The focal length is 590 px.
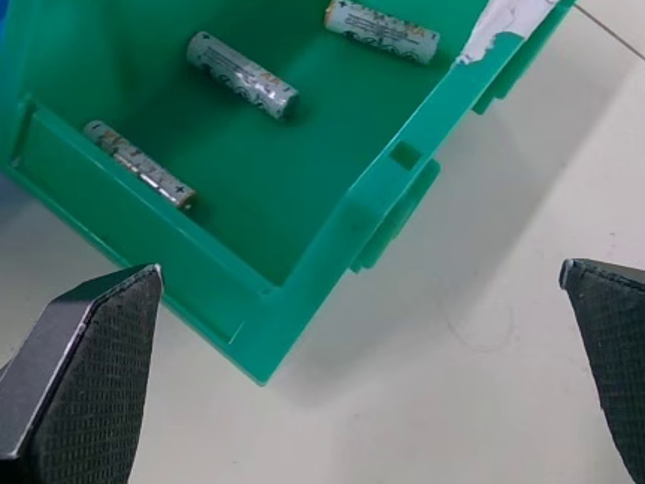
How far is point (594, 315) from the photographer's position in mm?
95

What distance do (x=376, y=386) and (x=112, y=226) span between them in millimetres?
106

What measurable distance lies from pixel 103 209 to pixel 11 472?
130mm

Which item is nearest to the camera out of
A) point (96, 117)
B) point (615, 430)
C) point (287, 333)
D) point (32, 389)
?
point (32, 389)

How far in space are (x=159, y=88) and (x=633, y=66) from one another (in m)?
0.236

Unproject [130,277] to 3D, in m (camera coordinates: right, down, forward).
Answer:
(-0.030, 0.005, 0.089)

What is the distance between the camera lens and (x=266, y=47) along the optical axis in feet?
0.866

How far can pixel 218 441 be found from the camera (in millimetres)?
191

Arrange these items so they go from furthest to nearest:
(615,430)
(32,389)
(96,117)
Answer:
(96,117), (615,430), (32,389)

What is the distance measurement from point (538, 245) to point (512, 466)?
9.0 cm

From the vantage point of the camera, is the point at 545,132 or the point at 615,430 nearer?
the point at 615,430

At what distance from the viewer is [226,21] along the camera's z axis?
26.1 cm

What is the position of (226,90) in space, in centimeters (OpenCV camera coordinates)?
(-4.2, -6.5, 25.1)

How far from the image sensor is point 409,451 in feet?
0.666

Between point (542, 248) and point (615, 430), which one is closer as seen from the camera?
point (615, 430)

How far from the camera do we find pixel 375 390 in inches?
8.25

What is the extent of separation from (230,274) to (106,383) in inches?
3.47

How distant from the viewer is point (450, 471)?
20.3 cm

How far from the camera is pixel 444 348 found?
0.727 ft

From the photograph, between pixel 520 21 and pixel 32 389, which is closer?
pixel 32 389

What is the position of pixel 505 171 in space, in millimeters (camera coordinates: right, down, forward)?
(79, -31, 264)

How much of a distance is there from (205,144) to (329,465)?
0.433ft

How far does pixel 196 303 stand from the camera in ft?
0.547
